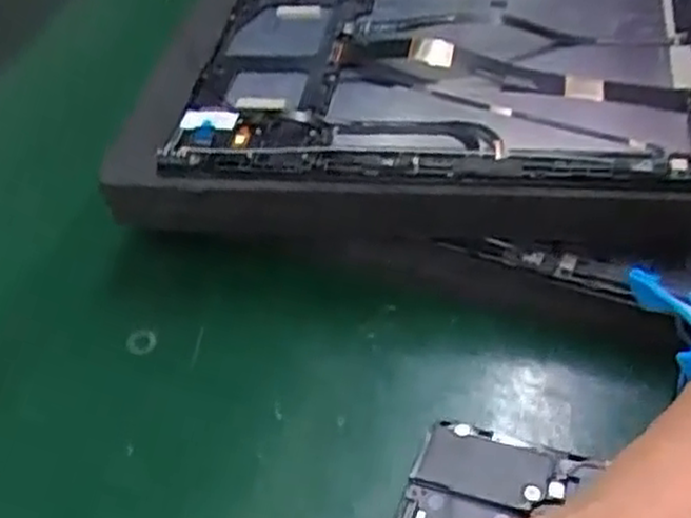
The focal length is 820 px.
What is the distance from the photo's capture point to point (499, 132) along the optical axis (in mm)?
307

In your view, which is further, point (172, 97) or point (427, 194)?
point (172, 97)

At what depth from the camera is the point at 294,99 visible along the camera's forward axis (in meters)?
0.339

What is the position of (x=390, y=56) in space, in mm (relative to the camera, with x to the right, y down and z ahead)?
(19, -83, 346)

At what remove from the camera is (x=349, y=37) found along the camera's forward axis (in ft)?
1.194

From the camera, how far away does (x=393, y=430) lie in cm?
28.7

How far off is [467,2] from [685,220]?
0.477ft

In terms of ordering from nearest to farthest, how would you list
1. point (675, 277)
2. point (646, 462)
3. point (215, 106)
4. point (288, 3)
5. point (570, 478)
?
point (646, 462) → point (570, 478) → point (675, 277) → point (215, 106) → point (288, 3)

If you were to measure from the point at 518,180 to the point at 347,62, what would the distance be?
0.103 metres

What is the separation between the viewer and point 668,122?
30.2cm

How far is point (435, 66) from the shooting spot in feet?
1.102

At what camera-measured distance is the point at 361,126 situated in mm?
323

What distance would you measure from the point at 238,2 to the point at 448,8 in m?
0.100

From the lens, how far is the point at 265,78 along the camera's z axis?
348mm

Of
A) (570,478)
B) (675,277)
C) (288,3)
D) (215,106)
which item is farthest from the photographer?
(288,3)

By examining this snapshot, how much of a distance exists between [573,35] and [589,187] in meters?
0.093

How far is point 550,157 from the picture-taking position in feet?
0.968

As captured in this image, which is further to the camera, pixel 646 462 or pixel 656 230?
pixel 656 230

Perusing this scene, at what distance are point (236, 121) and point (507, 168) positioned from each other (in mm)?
110

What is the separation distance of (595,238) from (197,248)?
15.8 centimetres

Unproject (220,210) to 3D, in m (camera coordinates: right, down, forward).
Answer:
(-0.048, -0.019, 0.322)

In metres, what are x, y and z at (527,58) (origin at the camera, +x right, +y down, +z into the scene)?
(0.076, -0.083, 0.347)

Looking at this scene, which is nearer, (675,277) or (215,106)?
(675,277)
